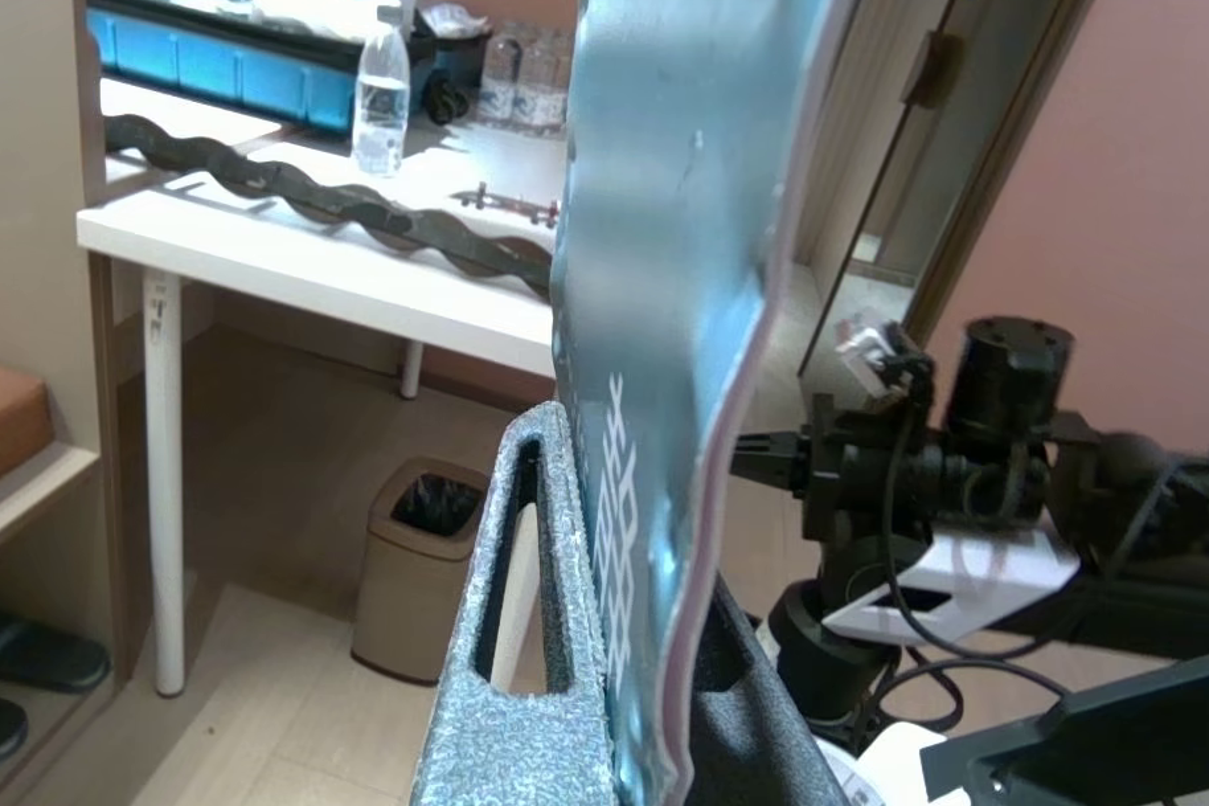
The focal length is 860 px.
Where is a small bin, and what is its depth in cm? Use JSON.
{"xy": [426, 511], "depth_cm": 134.6}
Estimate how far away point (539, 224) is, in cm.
93.7
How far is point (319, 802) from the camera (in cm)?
117.9
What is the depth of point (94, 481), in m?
1.037
